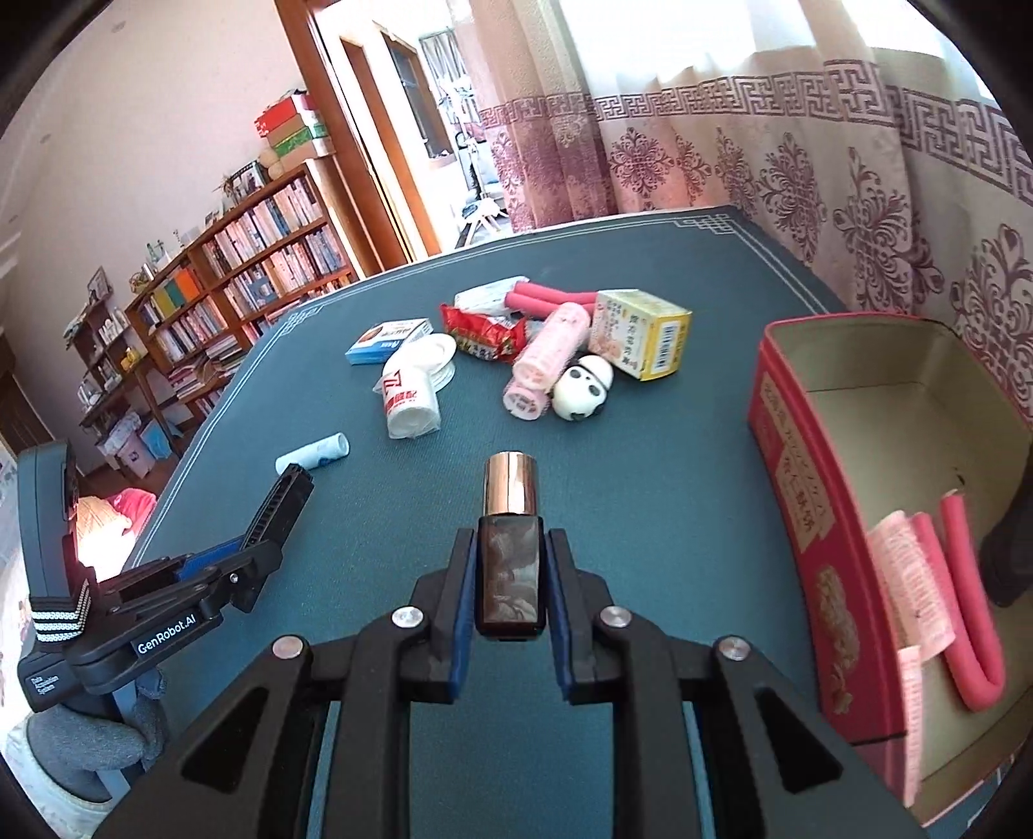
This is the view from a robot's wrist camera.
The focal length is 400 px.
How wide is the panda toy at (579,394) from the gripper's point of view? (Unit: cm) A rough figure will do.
3 centimetres
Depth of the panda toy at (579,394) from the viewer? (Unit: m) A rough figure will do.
0.24 metres
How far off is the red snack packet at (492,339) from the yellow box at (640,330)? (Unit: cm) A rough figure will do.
13 centimetres
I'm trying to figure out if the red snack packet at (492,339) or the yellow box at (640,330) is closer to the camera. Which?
the yellow box
